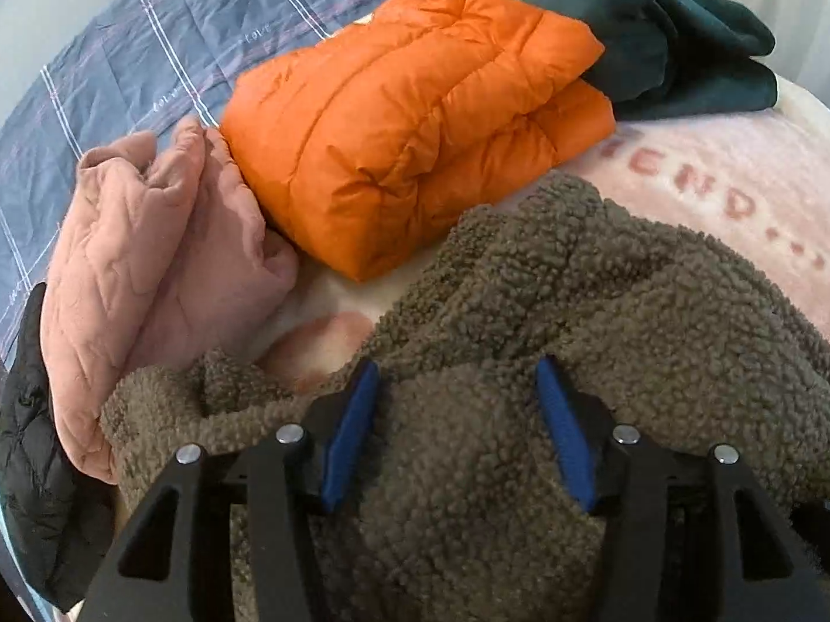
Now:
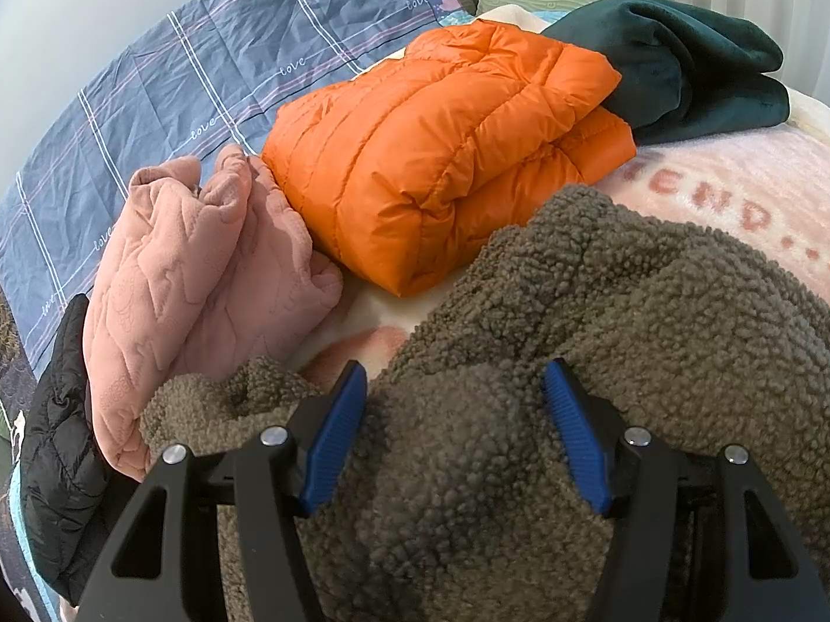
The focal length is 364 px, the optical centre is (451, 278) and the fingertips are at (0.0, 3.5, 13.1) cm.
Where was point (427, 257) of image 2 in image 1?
[388, 239]
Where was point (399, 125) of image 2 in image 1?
[360, 94]
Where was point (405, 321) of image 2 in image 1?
[366, 307]
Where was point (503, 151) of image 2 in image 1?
[473, 123]
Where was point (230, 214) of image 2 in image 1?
[175, 196]
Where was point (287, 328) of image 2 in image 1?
[240, 317]
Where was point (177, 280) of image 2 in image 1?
[124, 271]
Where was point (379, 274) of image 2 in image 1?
[335, 257]
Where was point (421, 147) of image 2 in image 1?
[382, 118]
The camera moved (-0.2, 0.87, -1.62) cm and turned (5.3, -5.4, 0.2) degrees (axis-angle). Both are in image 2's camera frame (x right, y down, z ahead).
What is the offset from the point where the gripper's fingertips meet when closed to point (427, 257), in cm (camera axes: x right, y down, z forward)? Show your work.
Match in image 1: (388, 239)
Lens distortion: small
Without the rotation = (388, 239) rotated by (-5.3, 5.4, -0.2) degrees = (423, 273)
Parallax in y = 273 − 257 = 16 px
Pixels from centre = 273 − 278 = -5 px
Depth = (focal length × move down − pixels from centre × move ahead) ÷ parallax = (364 × 0.87 − (-5) × (-1.62)) ÷ 16 = (316.68 − 8.1) ÷ 16 = 308.58 ÷ 16 = 19.3 cm
Right of the camera = (x − centre x) × depth ÷ focal length = (427 − 451) × 19.3 ÷ 364 = -1.3 cm
Down from the camera = (y − centre y) × depth ÷ focal length = (257 − 278) × 19.3 ÷ 364 = -1.1 cm
From the fingertips = (right, down, depth) − fingertips = (-1.3, -1.1, 19.3) − (0.0, 3.5, 13.1) = (-1.3, -4.6, 6.2) cm
Is that point where the fingertips would close? no
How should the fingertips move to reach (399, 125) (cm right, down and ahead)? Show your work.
Match in image 1: (360, 94)
Lens distortion: too large to triangulate
Estimated depth ≈ 20.4 cm
Right of the camera ≈ -3.1 cm
Down from the camera ≈ -9.2 cm
From the fingertips = (right, down, depth) − fingertips = (-3.1, -9.2, 20.4) − (0.0, 3.5, 13.1) = (-3.1, -12.7, 7.3) cm
Is that point where the fingertips would close? no
